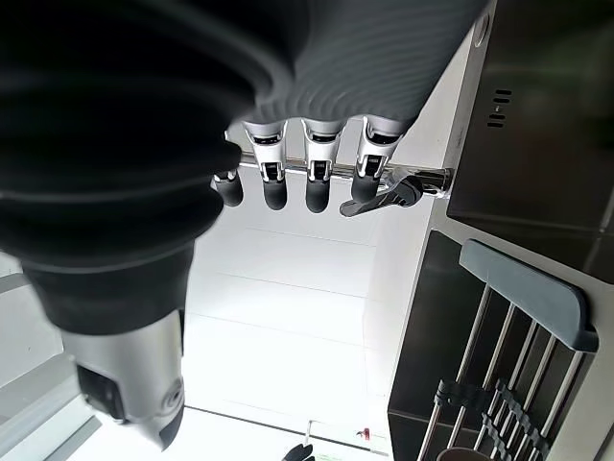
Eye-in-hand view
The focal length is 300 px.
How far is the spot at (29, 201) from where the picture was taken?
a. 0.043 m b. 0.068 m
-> a
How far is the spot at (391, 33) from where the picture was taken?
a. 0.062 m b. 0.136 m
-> a
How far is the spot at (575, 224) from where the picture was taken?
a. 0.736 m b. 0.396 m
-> b
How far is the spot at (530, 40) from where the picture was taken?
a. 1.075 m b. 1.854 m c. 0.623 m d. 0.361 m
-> d
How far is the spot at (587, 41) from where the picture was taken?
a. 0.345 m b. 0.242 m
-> a
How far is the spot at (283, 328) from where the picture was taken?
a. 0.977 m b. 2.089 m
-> b
